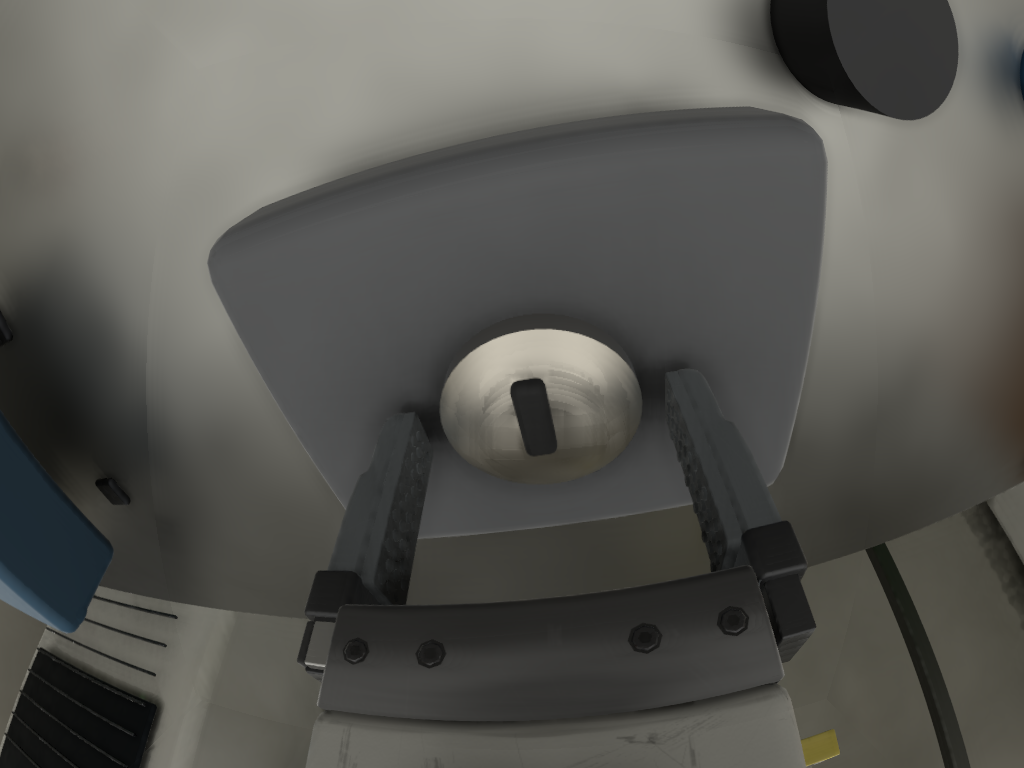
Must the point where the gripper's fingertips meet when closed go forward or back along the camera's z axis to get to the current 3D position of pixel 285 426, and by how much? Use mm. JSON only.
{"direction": "forward", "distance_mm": 105}

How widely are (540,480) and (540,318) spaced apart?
1.83 inches

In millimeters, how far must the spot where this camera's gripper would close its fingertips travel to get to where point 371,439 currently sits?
57

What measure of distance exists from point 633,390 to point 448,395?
4.9 cm

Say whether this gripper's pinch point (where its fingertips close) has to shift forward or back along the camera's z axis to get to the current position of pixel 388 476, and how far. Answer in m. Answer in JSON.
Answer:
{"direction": "back", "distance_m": 0.020}

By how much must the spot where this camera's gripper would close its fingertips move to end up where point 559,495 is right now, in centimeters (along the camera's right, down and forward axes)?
(0.8, 3.0, 3.0)

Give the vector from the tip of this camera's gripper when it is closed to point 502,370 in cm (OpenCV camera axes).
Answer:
(-1.1, -1.2, -1.8)

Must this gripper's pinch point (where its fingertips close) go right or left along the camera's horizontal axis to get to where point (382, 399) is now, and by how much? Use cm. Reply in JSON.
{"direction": "left", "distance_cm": 4.7}

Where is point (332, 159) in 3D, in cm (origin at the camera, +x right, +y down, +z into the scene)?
(-6.8, -8.5, 15.3)

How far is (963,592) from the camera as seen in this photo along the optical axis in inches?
38.29

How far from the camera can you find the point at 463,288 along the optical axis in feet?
0.371

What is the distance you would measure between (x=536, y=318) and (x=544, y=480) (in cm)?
4.6

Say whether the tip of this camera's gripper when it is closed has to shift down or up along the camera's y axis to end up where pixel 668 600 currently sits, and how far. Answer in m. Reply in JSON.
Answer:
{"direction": "down", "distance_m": 0.023}

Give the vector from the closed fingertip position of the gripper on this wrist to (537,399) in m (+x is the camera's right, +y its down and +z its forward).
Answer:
(-0.003, -0.005, -0.027)

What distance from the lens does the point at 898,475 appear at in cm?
26.0

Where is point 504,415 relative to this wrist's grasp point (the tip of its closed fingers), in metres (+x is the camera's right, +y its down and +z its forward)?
(-0.010, -0.001, -0.014)

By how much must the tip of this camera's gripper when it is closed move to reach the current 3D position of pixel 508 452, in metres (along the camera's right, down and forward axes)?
(-0.010, 0.010, -0.006)

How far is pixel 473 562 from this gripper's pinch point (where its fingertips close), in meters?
0.217

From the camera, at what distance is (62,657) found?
0.721 metres

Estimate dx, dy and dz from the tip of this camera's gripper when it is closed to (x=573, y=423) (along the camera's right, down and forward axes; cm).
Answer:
(0.7, 0.1, -1.3)
